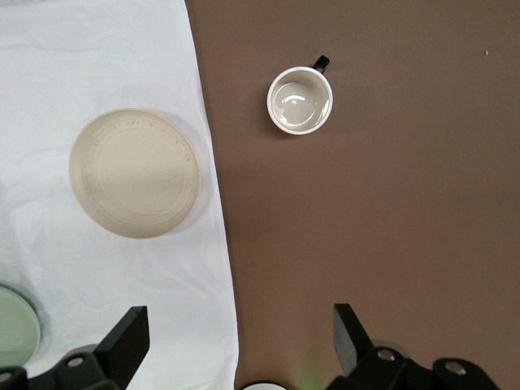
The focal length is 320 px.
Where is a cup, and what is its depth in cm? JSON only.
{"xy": [301, 93], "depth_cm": 53.3}
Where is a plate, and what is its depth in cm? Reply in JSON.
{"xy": [134, 172], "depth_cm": 55.6}
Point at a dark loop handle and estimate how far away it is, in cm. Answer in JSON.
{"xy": [320, 65], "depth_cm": 49.4}
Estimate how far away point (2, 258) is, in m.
0.593
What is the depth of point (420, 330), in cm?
63.6
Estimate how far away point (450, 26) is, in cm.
51.3
